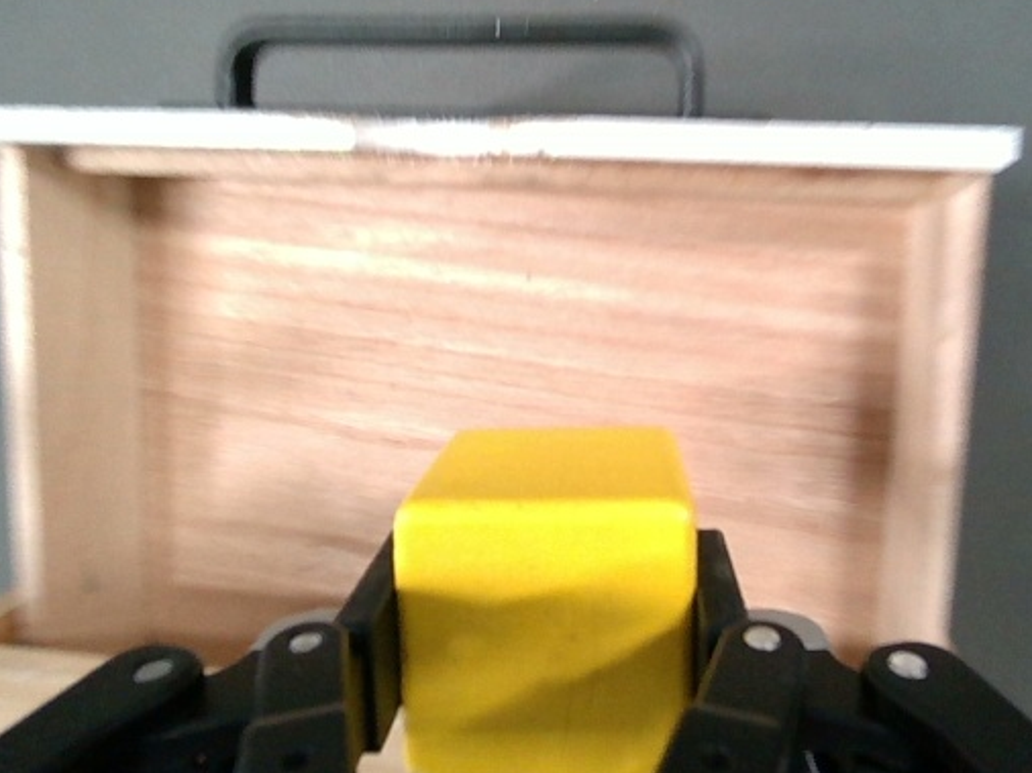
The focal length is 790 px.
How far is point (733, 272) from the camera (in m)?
0.282
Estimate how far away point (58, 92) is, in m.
0.420
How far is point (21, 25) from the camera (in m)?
0.416
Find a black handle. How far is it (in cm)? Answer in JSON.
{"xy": [251, 39], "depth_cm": 26.2}
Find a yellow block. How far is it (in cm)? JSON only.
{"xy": [547, 559], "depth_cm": 12.8}
